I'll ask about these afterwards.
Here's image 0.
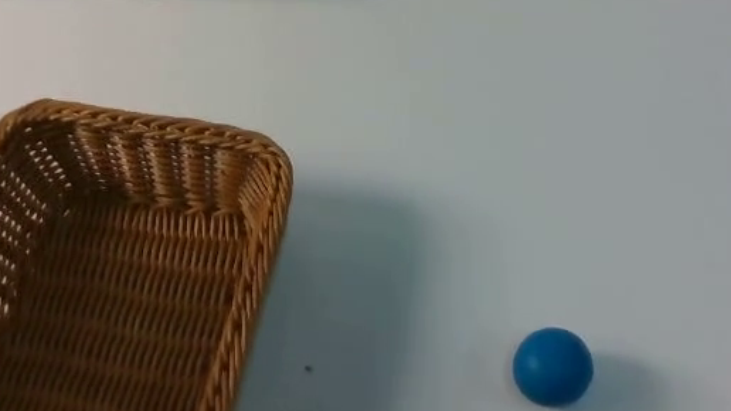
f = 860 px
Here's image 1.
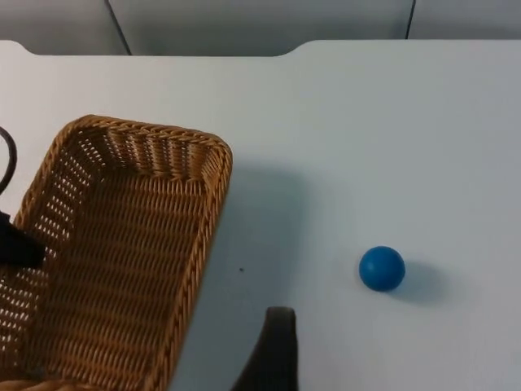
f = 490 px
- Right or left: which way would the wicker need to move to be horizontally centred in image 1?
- Right
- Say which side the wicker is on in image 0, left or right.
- Left
